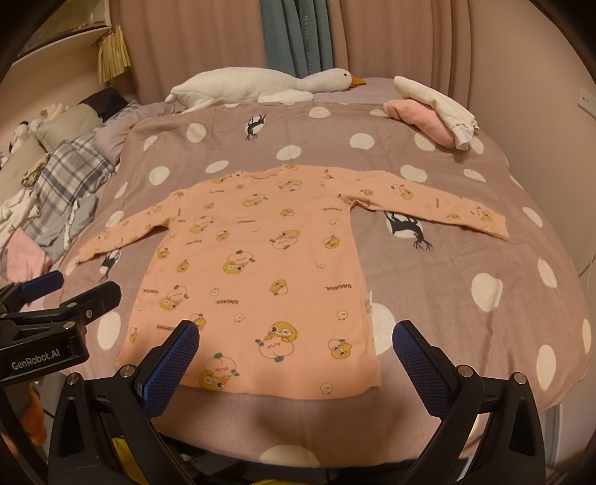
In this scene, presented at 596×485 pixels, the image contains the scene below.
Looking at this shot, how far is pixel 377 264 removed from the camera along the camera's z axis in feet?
1.00

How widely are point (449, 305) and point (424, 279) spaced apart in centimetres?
5.1

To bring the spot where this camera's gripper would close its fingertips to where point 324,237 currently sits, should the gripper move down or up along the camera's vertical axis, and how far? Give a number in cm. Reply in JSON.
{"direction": "up", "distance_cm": 6.7}

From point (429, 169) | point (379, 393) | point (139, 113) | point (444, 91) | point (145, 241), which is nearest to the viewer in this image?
point (379, 393)

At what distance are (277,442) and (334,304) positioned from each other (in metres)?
0.17

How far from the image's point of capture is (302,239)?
35.2 centimetres

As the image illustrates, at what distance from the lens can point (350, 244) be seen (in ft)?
1.09

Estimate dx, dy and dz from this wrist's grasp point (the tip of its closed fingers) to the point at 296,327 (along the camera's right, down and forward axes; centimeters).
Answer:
(-0.2, 4.5, 13.1)

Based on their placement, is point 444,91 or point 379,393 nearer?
point 379,393

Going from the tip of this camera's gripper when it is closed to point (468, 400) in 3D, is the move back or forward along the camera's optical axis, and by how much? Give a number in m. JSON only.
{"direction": "back", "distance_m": 0.082}

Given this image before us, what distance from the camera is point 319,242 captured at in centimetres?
34.3

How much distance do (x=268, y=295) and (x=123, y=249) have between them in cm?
36.9

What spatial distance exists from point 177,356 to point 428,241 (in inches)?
14.21

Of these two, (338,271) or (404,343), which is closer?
(404,343)

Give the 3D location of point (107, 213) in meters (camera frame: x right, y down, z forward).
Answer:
(-0.575, -0.133, 0.510)

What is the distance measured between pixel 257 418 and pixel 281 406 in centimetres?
2.9

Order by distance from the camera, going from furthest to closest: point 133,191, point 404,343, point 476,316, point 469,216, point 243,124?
1. point 243,124
2. point 133,191
3. point 469,216
4. point 476,316
5. point 404,343

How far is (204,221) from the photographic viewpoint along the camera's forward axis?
1.359 ft

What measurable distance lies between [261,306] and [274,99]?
2.400 ft

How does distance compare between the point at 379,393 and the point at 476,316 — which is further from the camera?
the point at 476,316

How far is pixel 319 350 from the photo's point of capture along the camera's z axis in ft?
0.78

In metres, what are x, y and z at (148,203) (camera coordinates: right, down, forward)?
(-0.393, -0.141, 0.505)

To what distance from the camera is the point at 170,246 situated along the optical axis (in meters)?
0.38

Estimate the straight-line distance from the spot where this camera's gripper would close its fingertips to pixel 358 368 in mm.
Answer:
137

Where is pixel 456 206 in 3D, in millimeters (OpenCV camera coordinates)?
(312, -98, 363)

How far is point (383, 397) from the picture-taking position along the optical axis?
0.639 ft

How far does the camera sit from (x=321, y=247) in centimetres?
33.5
